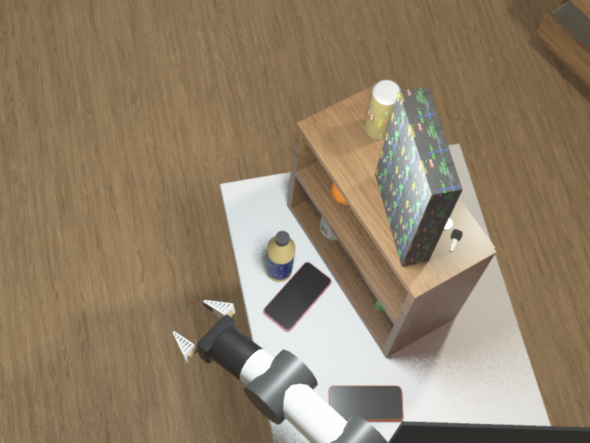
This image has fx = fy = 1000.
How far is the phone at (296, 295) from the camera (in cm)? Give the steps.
Physical size ≈ 15.5 cm
Edges: (274, 322), (319, 270)
Apparent size = √((319 - 274)² + (322 - 270)²) = 69 px
Depth = focal length × physical size / apparent size = 1000 × 15.5 / 69 = 224.6 cm
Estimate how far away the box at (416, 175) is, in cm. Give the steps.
Physical size ≈ 26.2 cm
Edges: (395, 101), (436, 243)
Apparent size = √((436 - 395)² + (243 - 101)²) = 148 px
Depth = focal length × physical size / apparent size = 1000 × 26.2 / 148 = 177.0 cm
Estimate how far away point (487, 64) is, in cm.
336.1
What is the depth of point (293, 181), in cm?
214.3
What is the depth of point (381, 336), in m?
2.146
